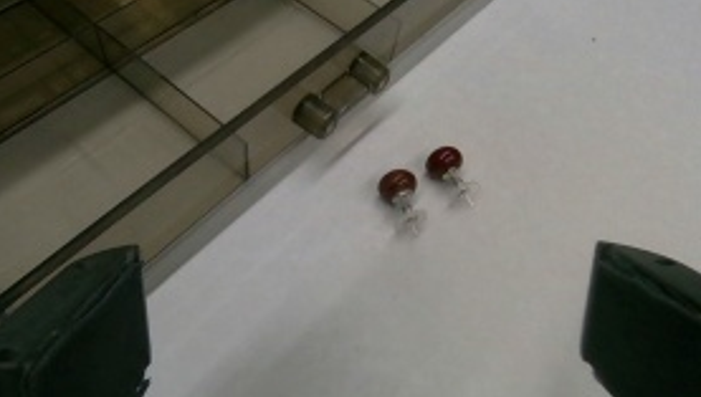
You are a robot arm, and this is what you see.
Question: Of pixel [102, 36] and pixel [148, 211], which lies nearer to the camera? Answer in a sentence.
Answer: Looking at pixel [102, 36] and pixel [148, 211], what sits nearer the lens is pixel [148, 211].

Question: Of pixel [282, 97] and pixel [451, 142], which lies nearer to the camera? Answer in a sentence.
Answer: Looking at pixel [282, 97] and pixel [451, 142], what sits nearer the lens is pixel [282, 97].

Question: How far does the camera sit from pixel [360, 170] (centimetres)? No need to be exact. Answer in a sentence.
Answer: Measured from the camera, pixel [360, 170] is 18 cm away.

Question: From pixel [282, 97], how far is pixel [360, 170] (centimetres)? No need to be exact. Answer in a sentence.
Answer: The straight-line distance between pixel [282, 97] and pixel [360, 170] is 4 cm.

